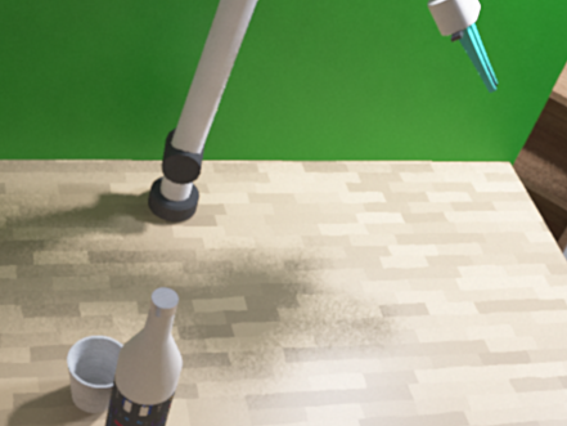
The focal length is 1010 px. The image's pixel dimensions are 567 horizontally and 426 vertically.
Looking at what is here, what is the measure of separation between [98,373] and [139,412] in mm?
190

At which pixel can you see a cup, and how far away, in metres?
(93, 370), 1.367 metres

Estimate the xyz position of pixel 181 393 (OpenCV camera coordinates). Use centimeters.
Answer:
(-14.1, 24.9, 139.7)

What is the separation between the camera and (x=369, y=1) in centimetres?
159.0

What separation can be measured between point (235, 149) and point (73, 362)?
558mm

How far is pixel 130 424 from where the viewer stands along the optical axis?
1220 millimetres

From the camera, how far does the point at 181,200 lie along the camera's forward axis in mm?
1616

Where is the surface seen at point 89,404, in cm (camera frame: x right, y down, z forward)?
(-25.5, 25.2, 132.0)

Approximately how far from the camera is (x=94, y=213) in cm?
160.0

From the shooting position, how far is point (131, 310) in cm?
147.8

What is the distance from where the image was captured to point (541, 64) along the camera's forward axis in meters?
1.78

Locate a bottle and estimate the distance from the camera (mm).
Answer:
[143,389], 1170 mm

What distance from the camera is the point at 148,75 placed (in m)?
1.58

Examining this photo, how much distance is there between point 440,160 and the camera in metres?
1.90
